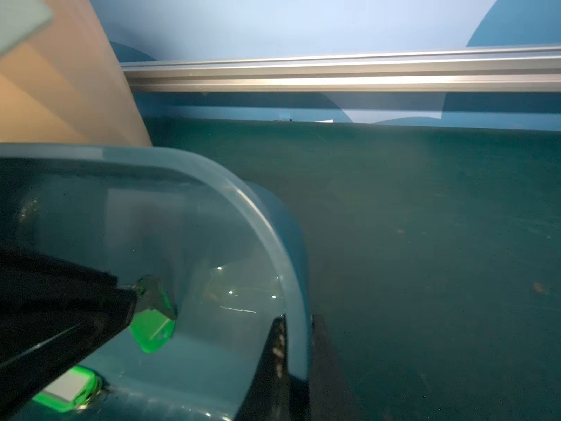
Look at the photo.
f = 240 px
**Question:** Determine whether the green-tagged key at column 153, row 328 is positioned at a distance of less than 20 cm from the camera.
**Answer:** Yes

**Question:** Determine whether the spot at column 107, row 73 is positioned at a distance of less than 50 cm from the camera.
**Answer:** Yes

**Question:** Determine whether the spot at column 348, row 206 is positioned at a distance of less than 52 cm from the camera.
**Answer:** Yes

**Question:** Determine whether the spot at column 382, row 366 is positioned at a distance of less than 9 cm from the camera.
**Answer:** No

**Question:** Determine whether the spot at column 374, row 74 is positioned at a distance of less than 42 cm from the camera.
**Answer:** Yes

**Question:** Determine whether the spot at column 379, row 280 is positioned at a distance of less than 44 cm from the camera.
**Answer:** Yes

